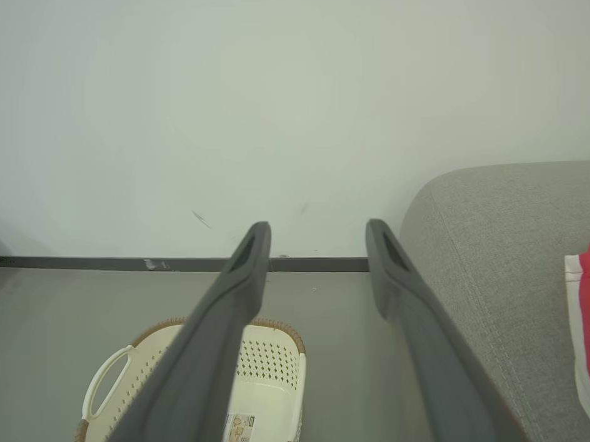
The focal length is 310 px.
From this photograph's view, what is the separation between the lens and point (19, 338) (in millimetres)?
751

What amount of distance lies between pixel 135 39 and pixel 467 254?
0.626 metres

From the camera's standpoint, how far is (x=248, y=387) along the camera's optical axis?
0.570 metres

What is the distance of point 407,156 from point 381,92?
131 millimetres

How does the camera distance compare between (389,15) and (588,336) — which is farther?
(389,15)

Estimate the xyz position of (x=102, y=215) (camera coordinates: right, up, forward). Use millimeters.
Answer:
(-502, 14, 817)

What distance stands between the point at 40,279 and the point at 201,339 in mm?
1153

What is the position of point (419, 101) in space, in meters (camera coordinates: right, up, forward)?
(0.215, 0.205, 0.525)

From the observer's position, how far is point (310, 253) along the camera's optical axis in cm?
77.7

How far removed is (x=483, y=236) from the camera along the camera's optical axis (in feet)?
1.064

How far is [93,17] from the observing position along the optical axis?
53.4 centimetres

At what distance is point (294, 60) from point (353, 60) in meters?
0.098

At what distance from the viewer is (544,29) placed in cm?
43.3

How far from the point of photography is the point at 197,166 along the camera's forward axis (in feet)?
2.236

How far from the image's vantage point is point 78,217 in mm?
835

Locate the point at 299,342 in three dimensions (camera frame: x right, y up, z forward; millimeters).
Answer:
(7, -183, 467)

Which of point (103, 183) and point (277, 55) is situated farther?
point (103, 183)

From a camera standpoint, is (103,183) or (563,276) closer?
(563,276)

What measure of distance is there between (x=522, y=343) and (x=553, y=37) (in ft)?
1.544

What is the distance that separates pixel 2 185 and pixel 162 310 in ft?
1.810

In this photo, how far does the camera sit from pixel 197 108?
0.601 metres

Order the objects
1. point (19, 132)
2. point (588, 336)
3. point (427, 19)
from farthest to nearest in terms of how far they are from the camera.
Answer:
point (19, 132) → point (427, 19) → point (588, 336)

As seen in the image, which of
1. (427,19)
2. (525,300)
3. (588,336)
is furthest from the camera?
(427,19)
